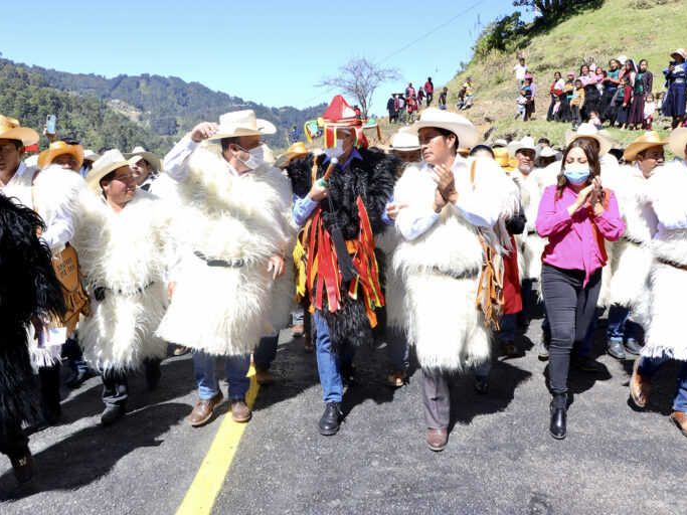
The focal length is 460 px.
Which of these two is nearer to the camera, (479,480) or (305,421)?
(479,480)

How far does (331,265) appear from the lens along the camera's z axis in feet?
10.7

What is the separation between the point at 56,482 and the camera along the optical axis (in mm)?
2808

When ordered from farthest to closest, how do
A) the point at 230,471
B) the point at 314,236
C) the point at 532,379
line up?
the point at 532,379 > the point at 314,236 > the point at 230,471

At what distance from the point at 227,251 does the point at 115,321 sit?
1.09m

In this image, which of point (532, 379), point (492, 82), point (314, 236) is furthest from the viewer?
point (492, 82)

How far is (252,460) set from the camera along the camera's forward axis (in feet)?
9.67

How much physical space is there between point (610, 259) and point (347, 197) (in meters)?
2.87

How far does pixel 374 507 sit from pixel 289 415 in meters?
1.19

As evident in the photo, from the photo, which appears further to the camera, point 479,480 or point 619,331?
point 619,331

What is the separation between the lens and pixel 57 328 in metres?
3.27

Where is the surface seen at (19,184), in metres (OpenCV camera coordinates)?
(-2.41, -0.54, 3.49)

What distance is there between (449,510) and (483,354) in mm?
1012

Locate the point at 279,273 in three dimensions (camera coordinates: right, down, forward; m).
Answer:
(-0.48, 0.12, 3.45)

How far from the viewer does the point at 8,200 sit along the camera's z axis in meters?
2.61

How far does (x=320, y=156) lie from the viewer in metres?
3.47

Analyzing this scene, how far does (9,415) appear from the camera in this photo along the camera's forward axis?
2.61m

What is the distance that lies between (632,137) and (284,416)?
41.6 feet

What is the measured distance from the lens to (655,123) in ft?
45.6

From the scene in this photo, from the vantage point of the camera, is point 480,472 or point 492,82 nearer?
point 480,472

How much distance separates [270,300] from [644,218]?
3.08 m

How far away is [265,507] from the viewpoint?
98.4 inches

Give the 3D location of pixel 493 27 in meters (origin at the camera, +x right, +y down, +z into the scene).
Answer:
(11.76, -18.03, 36.07)
